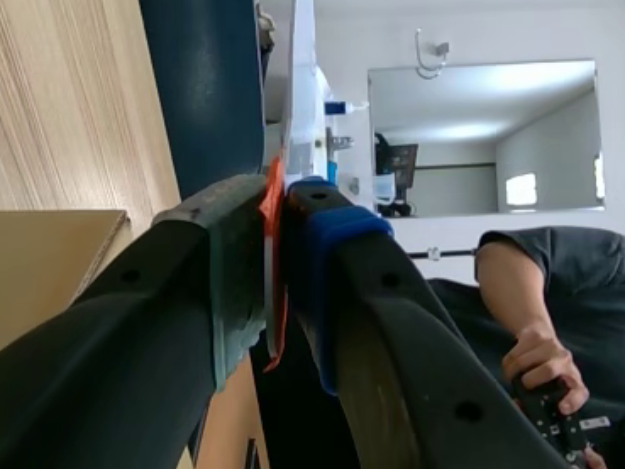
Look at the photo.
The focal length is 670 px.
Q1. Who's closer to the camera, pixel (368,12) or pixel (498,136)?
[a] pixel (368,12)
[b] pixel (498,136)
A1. [a] pixel (368,12)

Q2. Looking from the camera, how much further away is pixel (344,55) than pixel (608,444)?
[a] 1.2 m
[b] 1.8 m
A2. [b] 1.8 m

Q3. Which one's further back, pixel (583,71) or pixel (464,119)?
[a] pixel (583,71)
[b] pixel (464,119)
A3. [b] pixel (464,119)

